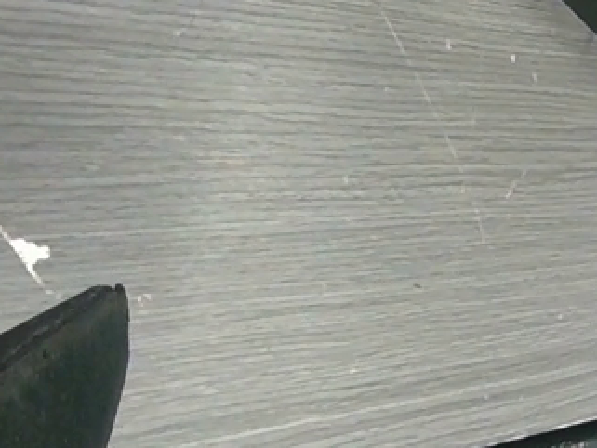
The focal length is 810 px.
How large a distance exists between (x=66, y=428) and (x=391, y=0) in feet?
0.686

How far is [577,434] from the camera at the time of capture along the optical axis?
1.295 feet

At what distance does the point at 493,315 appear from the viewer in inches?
13.55

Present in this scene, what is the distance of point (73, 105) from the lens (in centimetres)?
24.1

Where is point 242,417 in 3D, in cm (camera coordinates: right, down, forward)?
(-1.9, 6.9, 29.2)

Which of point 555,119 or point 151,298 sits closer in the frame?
point 151,298

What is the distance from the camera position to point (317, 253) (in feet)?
0.962

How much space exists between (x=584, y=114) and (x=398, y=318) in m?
0.126

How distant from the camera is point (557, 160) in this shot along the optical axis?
344mm

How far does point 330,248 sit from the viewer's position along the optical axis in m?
0.296

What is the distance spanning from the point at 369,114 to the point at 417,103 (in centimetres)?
2.2

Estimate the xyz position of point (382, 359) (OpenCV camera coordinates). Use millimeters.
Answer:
(34, 54, 319)

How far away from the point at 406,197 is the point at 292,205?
0.049 m

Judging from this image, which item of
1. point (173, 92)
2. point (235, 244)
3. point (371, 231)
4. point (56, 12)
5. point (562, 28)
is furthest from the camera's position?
point (562, 28)

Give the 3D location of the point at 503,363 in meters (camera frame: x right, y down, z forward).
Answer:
(0.092, 0.062, 0.353)

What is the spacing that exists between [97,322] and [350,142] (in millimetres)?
170

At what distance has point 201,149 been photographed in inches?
10.36

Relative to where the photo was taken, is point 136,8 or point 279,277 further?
point 279,277

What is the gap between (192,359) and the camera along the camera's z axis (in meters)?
0.277

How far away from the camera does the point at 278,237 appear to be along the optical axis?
284mm

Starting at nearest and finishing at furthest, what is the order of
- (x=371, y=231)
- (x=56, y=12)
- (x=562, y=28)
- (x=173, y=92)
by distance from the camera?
(x=56, y=12) < (x=173, y=92) < (x=371, y=231) < (x=562, y=28)

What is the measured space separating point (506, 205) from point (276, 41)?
5.06 inches

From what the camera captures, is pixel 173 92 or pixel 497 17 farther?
pixel 497 17
